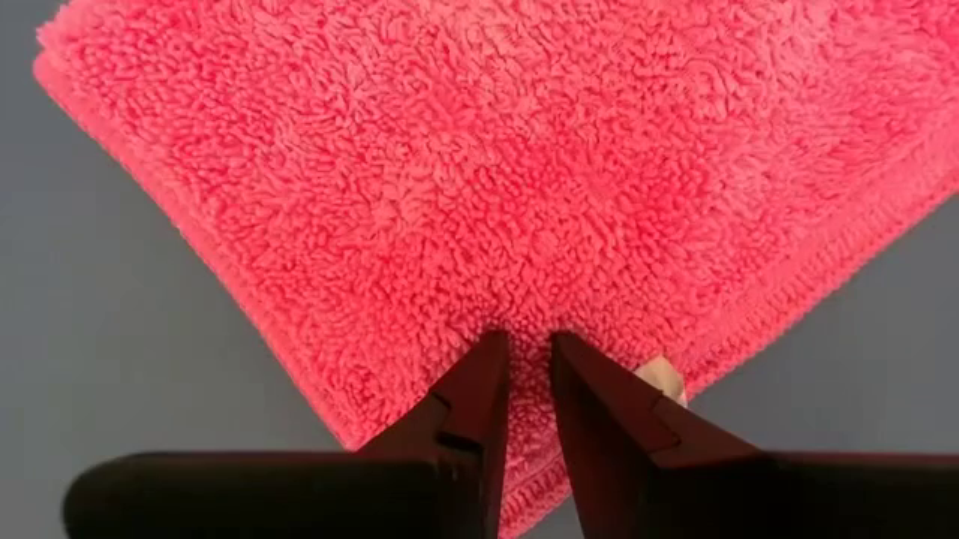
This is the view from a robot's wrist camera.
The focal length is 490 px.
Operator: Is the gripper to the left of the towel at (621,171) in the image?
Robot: Yep.
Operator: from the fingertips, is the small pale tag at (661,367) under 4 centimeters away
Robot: Yep.
